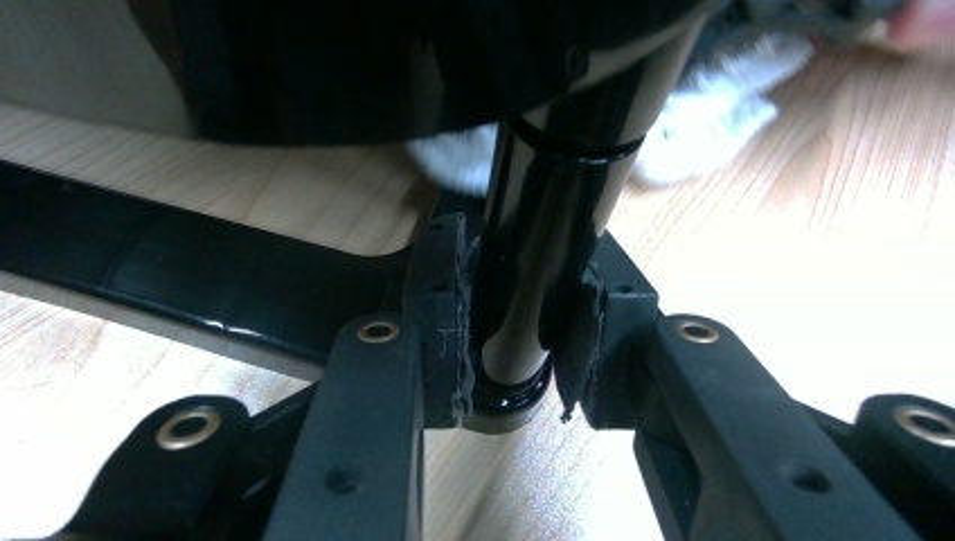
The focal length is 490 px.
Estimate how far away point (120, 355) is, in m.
0.11
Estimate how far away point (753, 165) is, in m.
0.17
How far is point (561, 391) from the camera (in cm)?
9.2
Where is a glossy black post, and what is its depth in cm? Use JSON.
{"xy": [568, 147], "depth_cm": 6.1}
